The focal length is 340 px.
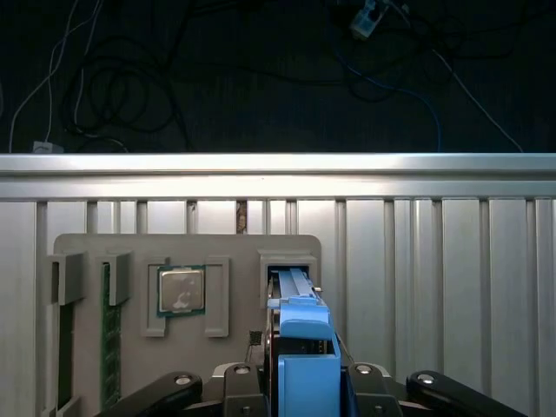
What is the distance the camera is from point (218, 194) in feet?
0.906

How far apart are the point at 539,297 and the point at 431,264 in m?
0.096

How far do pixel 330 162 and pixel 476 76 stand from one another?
1.139 metres

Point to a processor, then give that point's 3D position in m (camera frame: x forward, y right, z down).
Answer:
[181,289], at (0.256, -0.072, 0.057)

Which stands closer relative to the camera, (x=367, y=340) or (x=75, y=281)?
(x=75, y=281)

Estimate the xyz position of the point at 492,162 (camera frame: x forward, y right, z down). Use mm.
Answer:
(281, 177, -41)

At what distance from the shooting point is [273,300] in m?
0.147

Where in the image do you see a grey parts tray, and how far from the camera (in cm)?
[218, 252], 26.6 cm

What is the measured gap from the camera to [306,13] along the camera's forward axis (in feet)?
3.683

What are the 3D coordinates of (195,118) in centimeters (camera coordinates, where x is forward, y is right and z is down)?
(111.0, -26.6, -30.6)

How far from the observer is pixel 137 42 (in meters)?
1.112

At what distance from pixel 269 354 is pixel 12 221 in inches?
10.29

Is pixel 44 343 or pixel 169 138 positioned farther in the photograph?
pixel 169 138

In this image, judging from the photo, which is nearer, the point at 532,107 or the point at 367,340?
the point at 367,340

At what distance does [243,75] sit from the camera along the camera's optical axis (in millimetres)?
1116

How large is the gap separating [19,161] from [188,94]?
911 mm

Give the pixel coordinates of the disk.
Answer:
[291,287]

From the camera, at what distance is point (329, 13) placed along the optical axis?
1.124 metres

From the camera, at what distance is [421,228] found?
11.04 inches

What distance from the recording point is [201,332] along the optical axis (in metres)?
0.264
